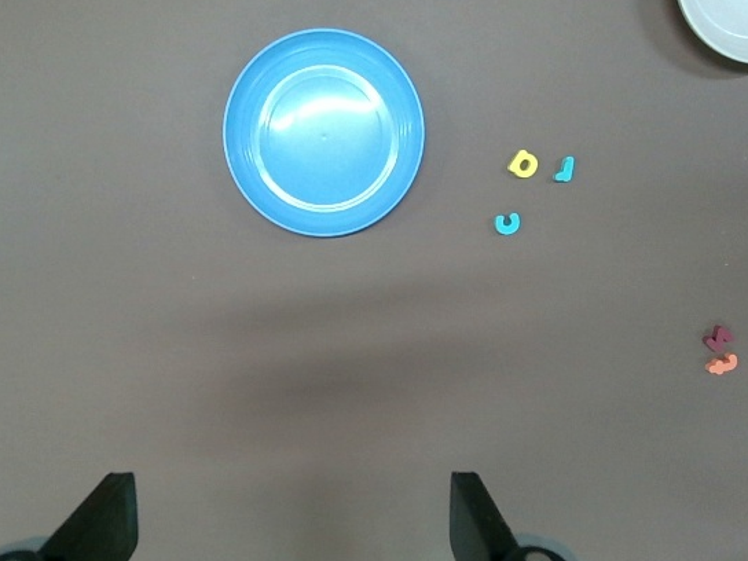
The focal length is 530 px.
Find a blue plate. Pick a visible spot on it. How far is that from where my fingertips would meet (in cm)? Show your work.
Where the fingertips would meet: at (295, 483), depth: about 16.4 cm
Blue plate: at (322, 117), depth: about 53.7 cm
Forward = object depth - fingertip depth = 53.7 - 16.4 = 37.3 cm
Right of the fingertips: about 0.4 cm
Down from the fingertips: about -22.8 cm
Total distance = sqrt(forward^2 + right^2 + down^2) = sqrt(37.3^2 + 0.4^2 + (-22.8)^2) = 43.7 cm
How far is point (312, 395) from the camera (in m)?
0.601
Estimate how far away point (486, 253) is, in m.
0.565
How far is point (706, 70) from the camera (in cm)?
52.3
